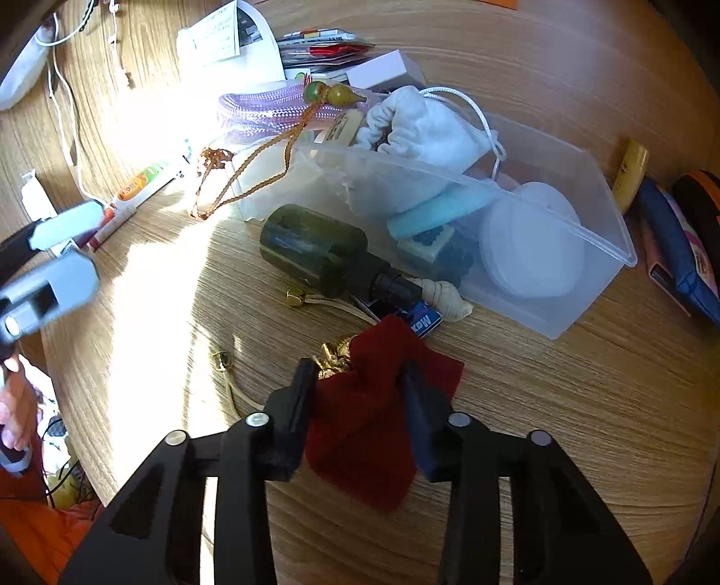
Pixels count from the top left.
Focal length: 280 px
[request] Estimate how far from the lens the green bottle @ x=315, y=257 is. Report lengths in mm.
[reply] 136 millimetres.
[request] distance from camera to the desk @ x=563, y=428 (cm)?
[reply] 9.9 centimetres.
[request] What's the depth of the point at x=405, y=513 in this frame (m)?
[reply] 0.087 metres.
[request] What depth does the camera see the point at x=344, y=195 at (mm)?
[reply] 145 millimetres.
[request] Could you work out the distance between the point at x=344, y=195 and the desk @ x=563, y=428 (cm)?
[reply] 17.0 centimetres.
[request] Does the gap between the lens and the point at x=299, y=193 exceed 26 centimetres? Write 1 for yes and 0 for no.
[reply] 0
